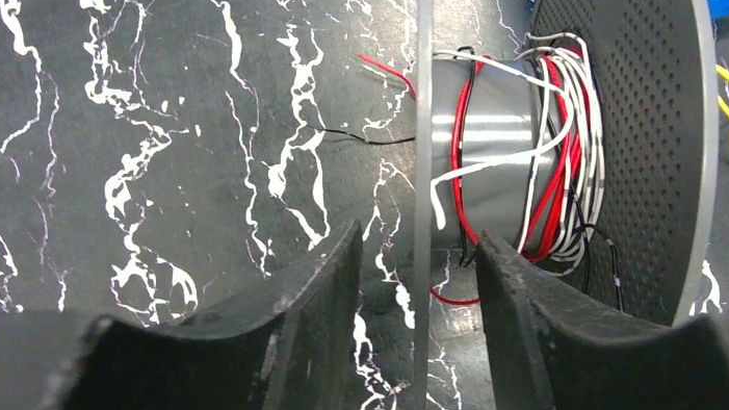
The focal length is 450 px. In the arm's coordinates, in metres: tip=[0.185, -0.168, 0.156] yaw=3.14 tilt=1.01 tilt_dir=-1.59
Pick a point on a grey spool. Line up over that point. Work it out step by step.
Grey spool: at (502, 117)
Going straight down, the gripper lands at: (415, 240)
Error right in the picture ≈ 0.030 m
Error up in the picture ≈ 0.040 m
Picture right, in the arm's axes = (cos(yaw), sin(yaw)) = (cos(3.14), sin(3.14)) = (-1.000, 0.002)
Picture up, in the arm's axes = (-sin(yaw), cos(yaw)) = (-0.002, -1.000)
Move = error right · picture right + error up · picture up = 0.030 · (-1.000, 0.002) + 0.040 · (-0.002, -1.000) = (-0.030, -0.040) m
Goal = tip + move = (0.185, -0.168) + (-0.030, -0.040) = (0.155, -0.208) m
Distance to move = √((-0.030)² + (-0.040)²) = 0.050 m
Lined up to begin with (within 0.02 m)? 0.050 ≥ 0.02, so no
